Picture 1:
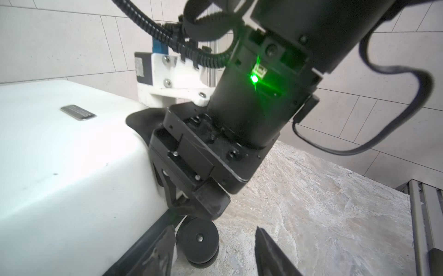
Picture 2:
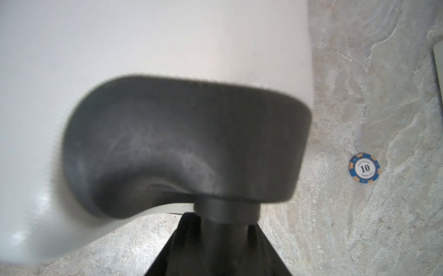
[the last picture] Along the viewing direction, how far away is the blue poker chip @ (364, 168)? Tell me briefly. 22.6cm.
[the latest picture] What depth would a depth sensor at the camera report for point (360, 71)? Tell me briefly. About 24.1cm from the camera.
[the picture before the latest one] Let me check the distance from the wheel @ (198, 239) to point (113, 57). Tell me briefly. I'd say 53.3cm.
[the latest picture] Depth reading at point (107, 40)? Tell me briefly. It's roughly 4.5cm from the lens.
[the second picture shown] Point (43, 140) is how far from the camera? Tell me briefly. Point (43, 140) sits about 4.6cm away.
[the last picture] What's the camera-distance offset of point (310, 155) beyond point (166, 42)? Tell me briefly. Point (310, 155) is 19.3cm farther back.
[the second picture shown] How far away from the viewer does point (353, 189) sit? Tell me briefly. Depth: 22.8cm.
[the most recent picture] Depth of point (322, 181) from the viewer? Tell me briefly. 23.2cm from the camera.
